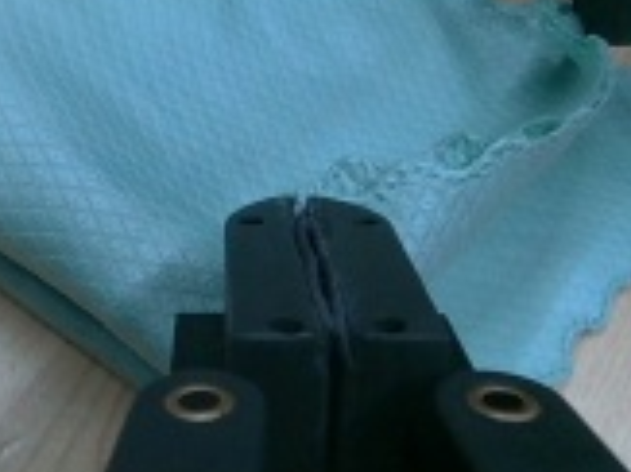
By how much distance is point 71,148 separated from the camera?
0.114m

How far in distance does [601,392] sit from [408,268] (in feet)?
0.250

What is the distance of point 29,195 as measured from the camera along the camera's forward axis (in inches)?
4.14

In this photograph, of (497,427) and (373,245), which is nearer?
(497,427)

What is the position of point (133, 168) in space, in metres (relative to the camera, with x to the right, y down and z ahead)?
(-0.027, -0.010, 0.123)

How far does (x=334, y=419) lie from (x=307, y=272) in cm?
1.8

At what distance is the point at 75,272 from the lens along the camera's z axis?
0.104 m

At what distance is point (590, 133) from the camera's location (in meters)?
0.179

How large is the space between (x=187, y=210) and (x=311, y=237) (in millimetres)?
30

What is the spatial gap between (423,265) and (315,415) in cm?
5.9

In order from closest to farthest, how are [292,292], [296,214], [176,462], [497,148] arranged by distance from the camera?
[176,462], [292,292], [296,214], [497,148]

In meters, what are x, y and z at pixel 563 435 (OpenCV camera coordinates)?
(0.019, 0.016, 0.070)

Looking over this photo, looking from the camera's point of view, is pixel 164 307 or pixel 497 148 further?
pixel 497 148

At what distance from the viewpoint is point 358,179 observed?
0.455 ft

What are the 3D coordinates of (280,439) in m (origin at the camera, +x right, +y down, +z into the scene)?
(-0.003, 0.019, 0.078)

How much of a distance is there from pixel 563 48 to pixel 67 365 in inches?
4.52

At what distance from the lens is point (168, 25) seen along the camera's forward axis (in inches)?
5.90

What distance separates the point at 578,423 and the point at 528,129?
9.0 cm

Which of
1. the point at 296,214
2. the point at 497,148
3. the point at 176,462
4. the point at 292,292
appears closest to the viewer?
the point at 176,462

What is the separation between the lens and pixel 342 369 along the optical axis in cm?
8.0

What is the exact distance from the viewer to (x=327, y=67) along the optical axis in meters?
0.166

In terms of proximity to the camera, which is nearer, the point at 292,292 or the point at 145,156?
the point at 292,292

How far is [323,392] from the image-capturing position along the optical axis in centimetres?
7.9
